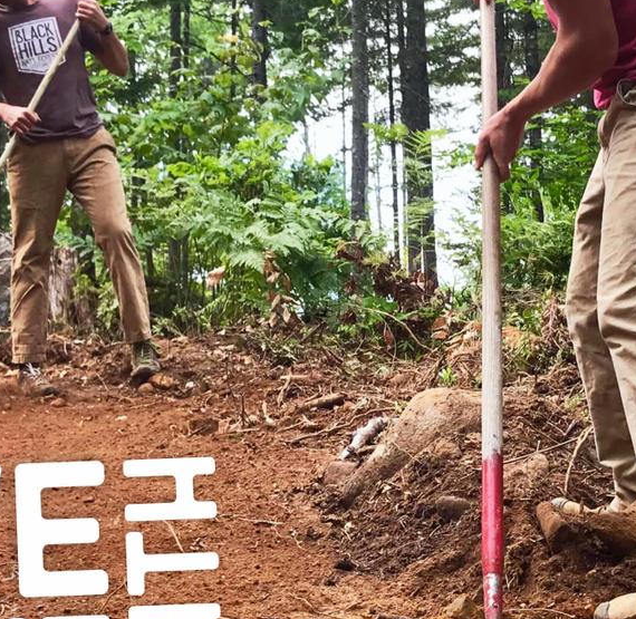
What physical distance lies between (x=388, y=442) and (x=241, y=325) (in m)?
3.57

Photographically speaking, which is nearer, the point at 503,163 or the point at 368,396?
the point at 503,163

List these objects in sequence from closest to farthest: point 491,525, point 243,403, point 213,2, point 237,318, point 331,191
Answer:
point 491,525
point 243,403
point 237,318
point 331,191
point 213,2

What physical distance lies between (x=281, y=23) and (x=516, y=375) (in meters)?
7.51

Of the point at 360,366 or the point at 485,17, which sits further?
the point at 360,366

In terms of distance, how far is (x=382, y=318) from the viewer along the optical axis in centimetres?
730

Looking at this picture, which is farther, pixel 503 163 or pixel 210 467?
pixel 210 467

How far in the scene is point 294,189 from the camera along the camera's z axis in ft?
30.0

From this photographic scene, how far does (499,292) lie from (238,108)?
678 centimetres

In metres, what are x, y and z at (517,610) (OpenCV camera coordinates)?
(0.59, 0.89, 3.21)

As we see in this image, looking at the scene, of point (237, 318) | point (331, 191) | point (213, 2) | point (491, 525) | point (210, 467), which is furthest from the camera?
point (213, 2)

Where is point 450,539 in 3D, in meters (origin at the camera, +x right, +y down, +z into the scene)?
(0.46, 0.81, 3.84)

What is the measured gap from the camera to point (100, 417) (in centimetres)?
610

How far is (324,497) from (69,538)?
1086 millimetres

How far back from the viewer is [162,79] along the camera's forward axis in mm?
12328

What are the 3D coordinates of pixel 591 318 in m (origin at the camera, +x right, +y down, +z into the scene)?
(0.84, 0.03, 3.36)

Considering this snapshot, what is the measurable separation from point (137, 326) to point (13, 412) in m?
0.97

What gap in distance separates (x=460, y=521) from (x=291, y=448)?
1648 mm

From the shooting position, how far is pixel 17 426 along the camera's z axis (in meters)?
5.91

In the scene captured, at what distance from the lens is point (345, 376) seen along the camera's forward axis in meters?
6.54

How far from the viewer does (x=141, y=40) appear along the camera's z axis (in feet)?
38.1

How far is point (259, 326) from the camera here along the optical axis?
7.87 m

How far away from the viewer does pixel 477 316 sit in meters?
6.69
